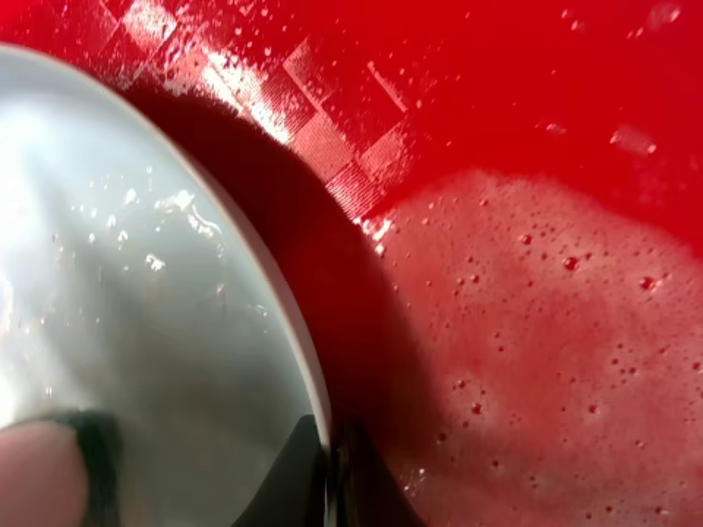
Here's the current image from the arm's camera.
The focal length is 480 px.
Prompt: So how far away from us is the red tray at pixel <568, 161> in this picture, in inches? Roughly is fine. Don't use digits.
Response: three inches

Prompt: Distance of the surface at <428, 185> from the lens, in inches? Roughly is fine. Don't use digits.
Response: three inches

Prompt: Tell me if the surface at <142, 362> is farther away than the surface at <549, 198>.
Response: yes

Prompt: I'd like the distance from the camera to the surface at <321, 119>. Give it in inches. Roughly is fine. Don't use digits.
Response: four inches

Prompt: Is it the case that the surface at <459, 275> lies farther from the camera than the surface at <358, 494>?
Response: yes

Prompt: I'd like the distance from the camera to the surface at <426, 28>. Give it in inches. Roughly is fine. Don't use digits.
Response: three inches

